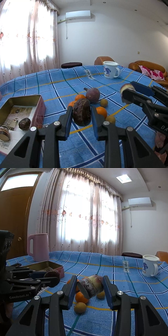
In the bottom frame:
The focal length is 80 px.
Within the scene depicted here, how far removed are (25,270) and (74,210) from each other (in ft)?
4.69

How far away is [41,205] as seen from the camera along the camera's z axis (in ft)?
3.08

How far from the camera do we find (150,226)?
163.1 cm

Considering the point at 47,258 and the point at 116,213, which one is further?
the point at 116,213

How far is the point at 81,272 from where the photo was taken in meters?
0.38

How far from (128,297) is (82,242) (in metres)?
1.52

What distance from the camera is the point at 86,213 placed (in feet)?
4.86

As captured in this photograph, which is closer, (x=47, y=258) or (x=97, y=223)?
(x=47, y=258)

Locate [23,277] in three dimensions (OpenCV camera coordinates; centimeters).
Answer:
(-14.0, 5.4, 13.6)

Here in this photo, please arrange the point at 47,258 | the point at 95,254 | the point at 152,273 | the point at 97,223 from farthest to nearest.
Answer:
the point at 97,223 > the point at 47,258 > the point at 95,254 > the point at 152,273

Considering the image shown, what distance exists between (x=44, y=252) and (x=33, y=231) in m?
0.68

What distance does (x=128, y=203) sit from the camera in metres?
2.07

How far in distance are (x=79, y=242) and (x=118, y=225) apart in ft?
4.90

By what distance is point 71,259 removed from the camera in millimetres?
557

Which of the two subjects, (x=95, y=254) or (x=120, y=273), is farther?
(x=95, y=254)

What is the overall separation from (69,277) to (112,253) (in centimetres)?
202.4

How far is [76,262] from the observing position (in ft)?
1.69

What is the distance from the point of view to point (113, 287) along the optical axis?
0.08m

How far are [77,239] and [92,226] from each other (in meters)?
0.42

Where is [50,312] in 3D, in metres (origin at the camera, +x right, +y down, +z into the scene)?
(-0.029, 0.049, 0.048)

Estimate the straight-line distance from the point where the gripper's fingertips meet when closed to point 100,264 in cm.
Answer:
35.2

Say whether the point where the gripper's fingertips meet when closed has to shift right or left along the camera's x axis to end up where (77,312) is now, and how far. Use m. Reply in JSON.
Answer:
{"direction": "left", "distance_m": 0.026}

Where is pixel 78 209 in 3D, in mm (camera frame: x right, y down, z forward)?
(-113, -809, 1373)

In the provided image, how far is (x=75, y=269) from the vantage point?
1.371 feet

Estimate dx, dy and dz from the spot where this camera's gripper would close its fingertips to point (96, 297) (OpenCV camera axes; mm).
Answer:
(23, 85, 71)

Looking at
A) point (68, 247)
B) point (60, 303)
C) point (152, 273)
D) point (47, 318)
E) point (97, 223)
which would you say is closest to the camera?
point (60, 303)

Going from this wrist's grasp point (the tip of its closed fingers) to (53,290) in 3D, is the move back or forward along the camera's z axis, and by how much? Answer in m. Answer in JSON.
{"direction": "forward", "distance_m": 0.095}
